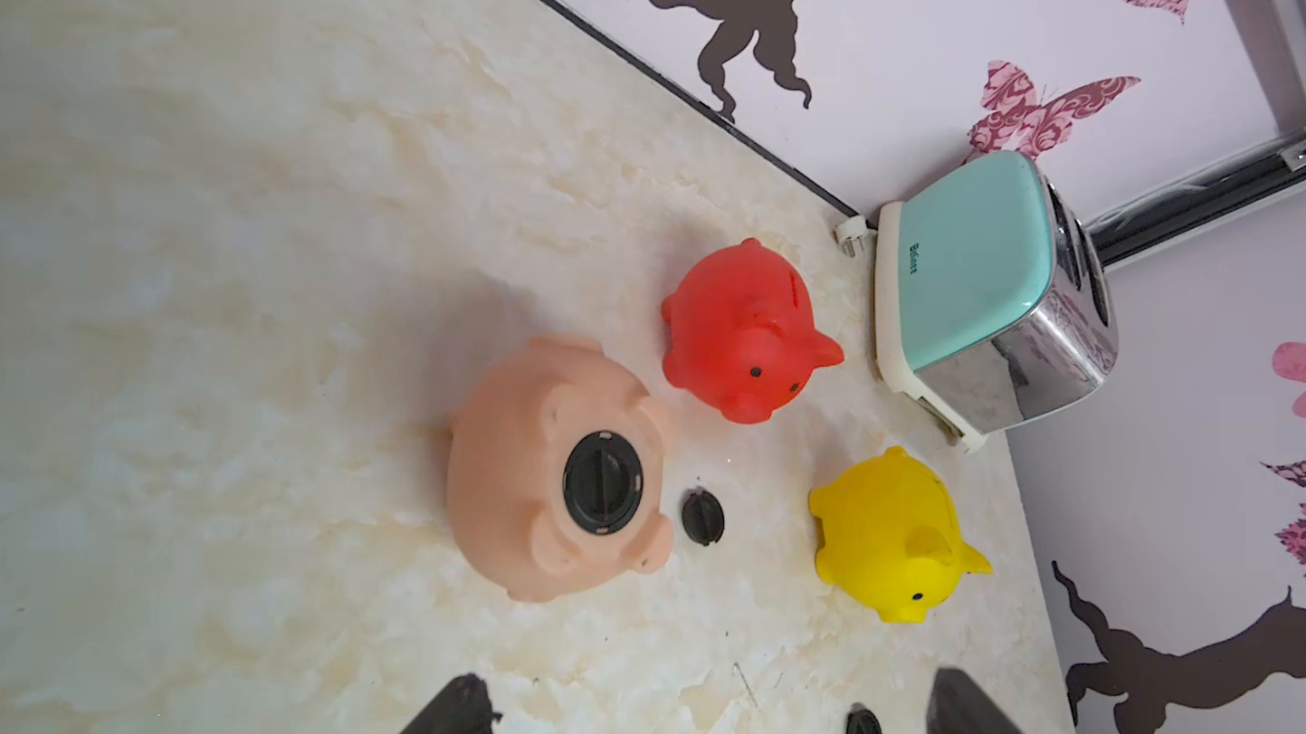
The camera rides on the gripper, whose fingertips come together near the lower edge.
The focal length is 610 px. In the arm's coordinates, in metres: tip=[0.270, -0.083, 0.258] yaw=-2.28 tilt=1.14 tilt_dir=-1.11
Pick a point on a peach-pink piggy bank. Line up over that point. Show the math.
Peach-pink piggy bank: at (560, 450)
Spot straight below the gripper: (337, 729)
Offset right in the image ≈ 0.039 m
Offset up in the image ≈ 0.098 m
Image right, in the arm's axes = (cos(yaw), sin(yaw)) = (cos(-2.28), sin(-2.28)) = (-0.651, -0.759)
Image up, in the arm's axes = (-sin(yaw), cos(yaw)) = (0.759, -0.651)
Move = offset right · image right + offset up · image up = 0.039 · (-0.651, -0.759) + 0.098 · (0.759, -0.651) = (0.049, -0.093) m
New position = tip + move = (0.270, -0.083) + (0.049, -0.093) = (0.319, -0.176) m
Distance to move = √(0.049² + (-0.093)²) = 0.105 m
Lined up before the move (within 0.02 m)? 0.105 ≥ 0.02, so no
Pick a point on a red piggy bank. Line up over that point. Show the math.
Red piggy bank: at (747, 352)
Spot straight below the gripper: (337, 729)
Offset right in the image ≈ 0.167 m
Offset up in the image ≈ 0.199 m
Image right, in the arm's axes = (cos(yaw), sin(yaw)) = (cos(-2.28), sin(-2.28)) = (-0.651, -0.759)
Image up, in the arm's axes = (-sin(yaw), cos(yaw)) = (0.759, -0.651)
Move = offset right · image right + offset up · image up = 0.167 · (-0.651, -0.759) + 0.199 · (0.759, -0.651) = (0.042, -0.256) m
New position = tip + move = (0.270, -0.083) + (0.042, -0.256) = (0.312, -0.339) m
Distance to move = √(0.042² + (-0.256)²) = 0.259 m
Lined up before the move (within 0.02 m)? 0.259 ≥ 0.02, so no
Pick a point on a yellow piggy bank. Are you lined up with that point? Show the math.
Yellow piggy bank: at (891, 552)
Spot straight below the gripper: (337, 729)
Offset right in the image ≈ 0.318 m
Offset up in the image ≈ 0.106 m
Image right, in the arm's axes = (cos(yaw), sin(yaw)) = (cos(-2.28), sin(-2.28)) = (-0.651, -0.759)
Image up, in the arm's axes = (-sin(yaw), cos(yaw)) = (0.759, -0.651)
Move = offset right · image right + offset up · image up = 0.318 · (-0.651, -0.759) + 0.106 · (0.759, -0.651) = (-0.127, -0.310) m
New position = tip + move = (0.270, -0.083) + (-0.127, -0.310) = (0.143, -0.393) m
Distance to move = √((-0.127)² + (-0.310)²) = 0.335 m
Lined up (within 0.02 m)? 0.335 ≥ 0.02, so no
